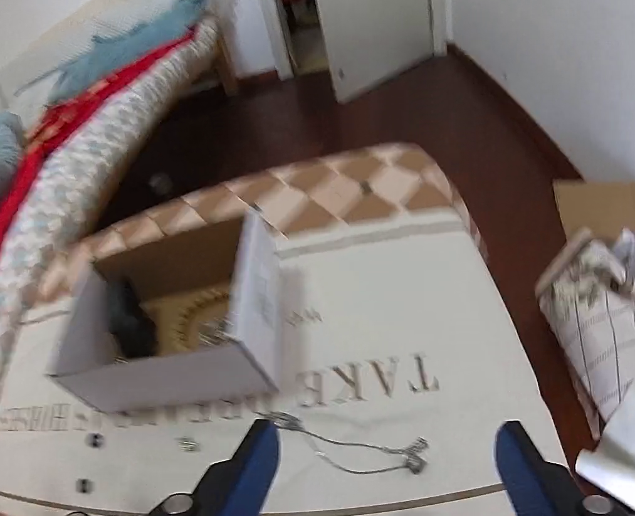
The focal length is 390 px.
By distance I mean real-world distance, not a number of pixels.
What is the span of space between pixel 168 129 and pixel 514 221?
71.66 inches

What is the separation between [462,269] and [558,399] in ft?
1.679

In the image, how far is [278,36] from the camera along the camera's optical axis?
73.44 inches

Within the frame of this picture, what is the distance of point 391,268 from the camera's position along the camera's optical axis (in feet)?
1.043

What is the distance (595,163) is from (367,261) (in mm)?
863

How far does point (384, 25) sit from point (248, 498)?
6.290ft

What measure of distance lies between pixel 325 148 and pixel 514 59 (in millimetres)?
779

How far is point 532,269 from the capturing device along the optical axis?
818 millimetres

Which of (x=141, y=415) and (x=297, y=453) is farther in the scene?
(x=141, y=415)

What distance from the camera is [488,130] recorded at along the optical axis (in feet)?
4.139

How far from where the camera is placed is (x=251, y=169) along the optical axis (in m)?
1.386

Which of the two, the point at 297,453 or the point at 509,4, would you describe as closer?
the point at 297,453

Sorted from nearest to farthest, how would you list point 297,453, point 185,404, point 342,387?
point 297,453 → point 342,387 → point 185,404

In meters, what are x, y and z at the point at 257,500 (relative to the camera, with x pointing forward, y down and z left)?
(0.084, 0.060, 0.018)

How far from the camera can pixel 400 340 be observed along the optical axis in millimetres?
269

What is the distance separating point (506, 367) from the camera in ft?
0.766

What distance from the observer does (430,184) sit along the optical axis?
38.3 cm

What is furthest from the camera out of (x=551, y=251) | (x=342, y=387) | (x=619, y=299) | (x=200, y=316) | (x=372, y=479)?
(x=551, y=251)

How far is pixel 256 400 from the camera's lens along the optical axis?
0.263 metres

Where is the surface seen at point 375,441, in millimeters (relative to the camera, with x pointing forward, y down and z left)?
(222, 115, -34)

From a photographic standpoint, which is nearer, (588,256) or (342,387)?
(342,387)

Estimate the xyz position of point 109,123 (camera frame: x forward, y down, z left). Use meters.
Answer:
(0.875, -0.372, 0.557)

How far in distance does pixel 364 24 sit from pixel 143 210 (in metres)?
1.195
